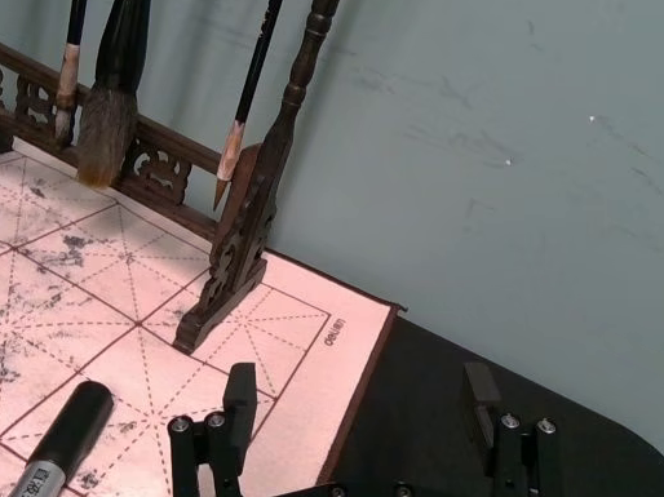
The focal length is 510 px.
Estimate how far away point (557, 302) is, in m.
0.403
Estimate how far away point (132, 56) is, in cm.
29.1
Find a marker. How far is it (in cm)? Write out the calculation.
Position in the image: (72, 434)
Edges: (35, 448), (74, 474)
Span in pixels = √((74 - 35)² + (474 - 448)²) = 47 px
True span ≈ 2.0 cm
Depth = focal length · true span / span in pixels = 510 · 2.0 / 47 = 21.7 cm
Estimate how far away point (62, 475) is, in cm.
21.2
